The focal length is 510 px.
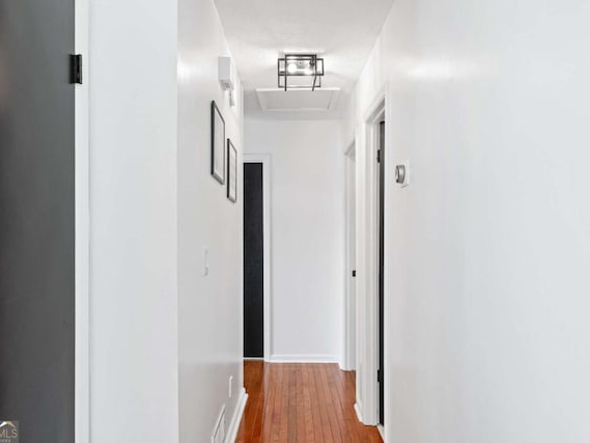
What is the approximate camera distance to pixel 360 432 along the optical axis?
341 centimetres

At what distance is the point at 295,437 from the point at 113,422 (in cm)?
191

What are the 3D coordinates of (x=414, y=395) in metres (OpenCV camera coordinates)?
(0.51, 0.74, 2.20)

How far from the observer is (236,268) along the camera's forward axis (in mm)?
3635

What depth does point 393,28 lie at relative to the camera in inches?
104

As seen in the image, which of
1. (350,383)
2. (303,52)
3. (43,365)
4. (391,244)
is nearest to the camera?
(43,365)

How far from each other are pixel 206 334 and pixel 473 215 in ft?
4.44

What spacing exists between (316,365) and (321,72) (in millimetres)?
2876

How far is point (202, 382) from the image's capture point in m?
2.21

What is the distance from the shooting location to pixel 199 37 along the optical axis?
7.14ft

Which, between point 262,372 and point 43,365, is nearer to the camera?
point 43,365

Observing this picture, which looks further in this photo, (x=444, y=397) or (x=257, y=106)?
(x=257, y=106)

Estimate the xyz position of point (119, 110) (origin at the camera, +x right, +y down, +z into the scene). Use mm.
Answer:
(-565, -358, 1646)

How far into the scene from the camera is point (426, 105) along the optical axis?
2023mm

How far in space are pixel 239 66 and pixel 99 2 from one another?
1938 millimetres

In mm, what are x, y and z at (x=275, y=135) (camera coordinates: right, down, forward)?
(-203, -883, 5266)

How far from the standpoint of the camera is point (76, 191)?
1548 mm

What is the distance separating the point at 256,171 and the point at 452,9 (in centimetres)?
372

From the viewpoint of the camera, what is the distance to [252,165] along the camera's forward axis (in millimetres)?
5293

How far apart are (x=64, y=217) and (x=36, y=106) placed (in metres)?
0.33

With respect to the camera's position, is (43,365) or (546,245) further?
(43,365)

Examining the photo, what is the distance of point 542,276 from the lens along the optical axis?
109 centimetres

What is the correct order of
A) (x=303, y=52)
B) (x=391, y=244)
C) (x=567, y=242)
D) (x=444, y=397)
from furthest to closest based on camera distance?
1. (x=303, y=52)
2. (x=391, y=244)
3. (x=444, y=397)
4. (x=567, y=242)
